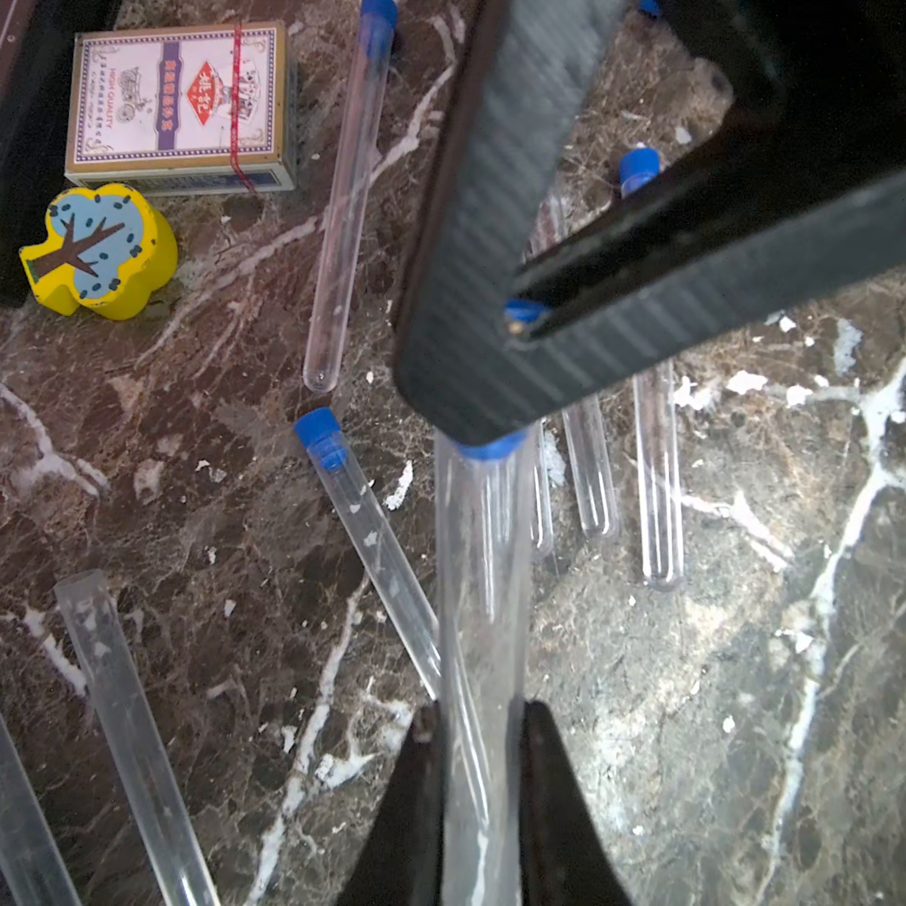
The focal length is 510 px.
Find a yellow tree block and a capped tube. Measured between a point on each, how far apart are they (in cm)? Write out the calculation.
Yellow tree block: pixel (100, 250), depth ≈ 20.3 cm
Capped tube: pixel (378, 549), depth ≈ 19.0 cm
Difference across the image ≈ 15.7 cm
Depth difference = 20.3 − 19.0 = 1.3 cm
Total distance = √(difference across the image² + depth difference²) = √(15.7² + 1.3²) = 15.8 cm
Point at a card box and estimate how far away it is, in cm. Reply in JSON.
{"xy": [178, 102], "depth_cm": 20.6}
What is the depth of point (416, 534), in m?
0.200
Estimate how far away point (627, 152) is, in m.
0.216
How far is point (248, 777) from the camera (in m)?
0.190
